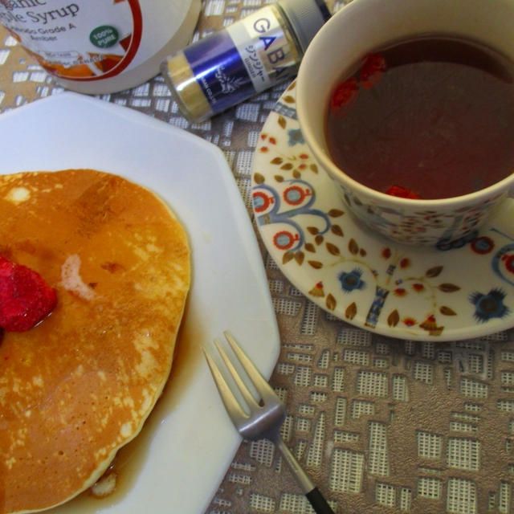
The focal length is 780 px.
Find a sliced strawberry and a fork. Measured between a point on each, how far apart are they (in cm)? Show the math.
Sliced strawberry: pixel (344, 95), depth ≈ 33.9 cm
Fork: pixel (259, 413), depth ≈ 35.6 cm
Difference in the image plane ≈ 14.7 cm
Depth difference = 35.6 − 33.9 = 1.7 cm
Total distance = √(difference in the image plane² + depth difference²) = √(14.7² + 1.7²) = 14.8 cm
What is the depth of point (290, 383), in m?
0.38
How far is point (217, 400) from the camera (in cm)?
37.2
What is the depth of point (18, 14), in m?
0.39
